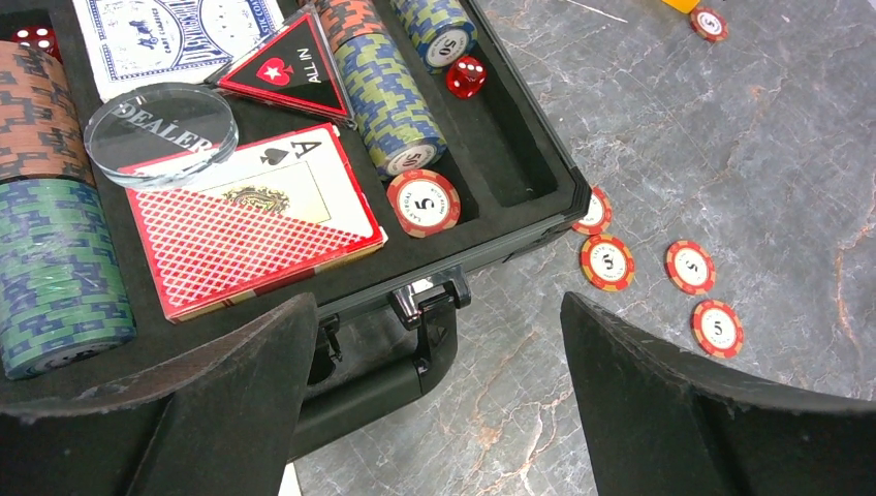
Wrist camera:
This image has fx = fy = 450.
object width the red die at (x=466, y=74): 2.3 centimetres
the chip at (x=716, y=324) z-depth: 30.1 centimetres
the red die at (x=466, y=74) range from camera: 26.3 centimetres
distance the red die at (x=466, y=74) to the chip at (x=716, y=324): 23.4 centimetres
